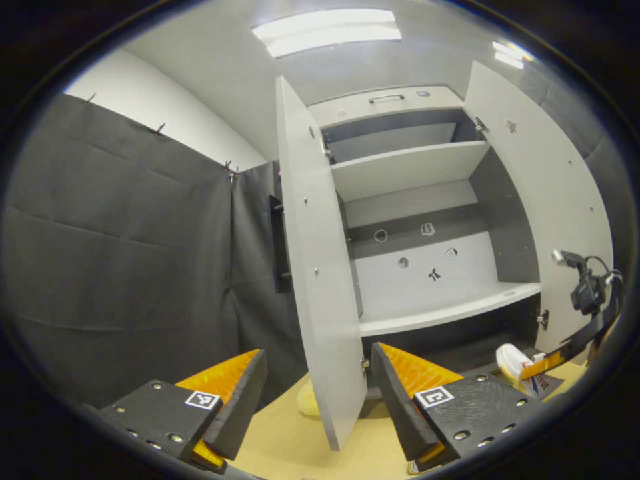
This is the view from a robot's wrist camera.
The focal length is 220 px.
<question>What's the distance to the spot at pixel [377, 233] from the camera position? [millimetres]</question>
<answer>About 720 mm from the camera.</answer>
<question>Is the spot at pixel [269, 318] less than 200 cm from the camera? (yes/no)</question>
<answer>Yes</answer>
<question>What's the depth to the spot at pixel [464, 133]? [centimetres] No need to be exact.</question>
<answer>It's roughly 54 cm from the lens.</answer>
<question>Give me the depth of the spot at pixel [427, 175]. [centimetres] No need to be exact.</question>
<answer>63 cm.</answer>
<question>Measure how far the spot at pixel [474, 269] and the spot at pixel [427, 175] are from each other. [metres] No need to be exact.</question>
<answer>About 0.40 m.</answer>
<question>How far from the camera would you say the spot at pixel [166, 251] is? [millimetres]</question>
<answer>I'd estimate 828 mm.</answer>
